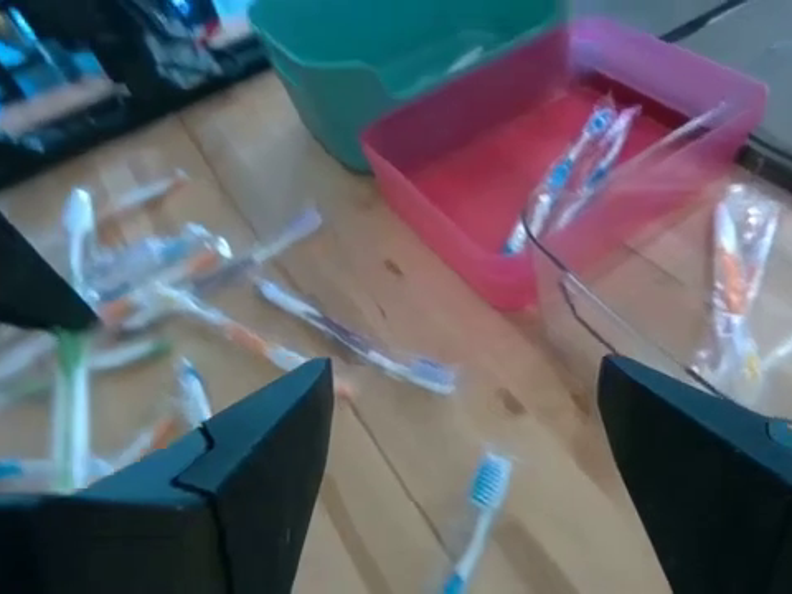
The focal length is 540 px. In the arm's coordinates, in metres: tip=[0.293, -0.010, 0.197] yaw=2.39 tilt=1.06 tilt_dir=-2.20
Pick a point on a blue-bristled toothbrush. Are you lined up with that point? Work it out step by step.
Blue-bristled toothbrush: pixel (490, 480)
Where the gripper would land, going straight down: (532, 590)
Error right in the image ~ -0.016 m
Error up in the image ~ 0.051 m
Image right, in the arm's axes = (cos(yaw), sin(yaw)) = (cos(2.39), sin(2.39)) = (-0.731, 0.683)
Image up, in the arm's axes = (-sin(yaw), cos(yaw)) = (-0.683, -0.731)
Move = error right * image right + error up * image up = -0.016 * (-0.731, 0.683) + 0.051 * (-0.683, -0.731) = (-0.023, -0.048) m
New position = tip + move = (0.293, -0.010) + (-0.023, -0.048) = (0.270, -0.058) m
Distance to move = sqrt((-0.023)**2 + (-0.048)**2) = 0.053 m
Lined up (within 0.02 m)? 0.053 >= 0.02, so no
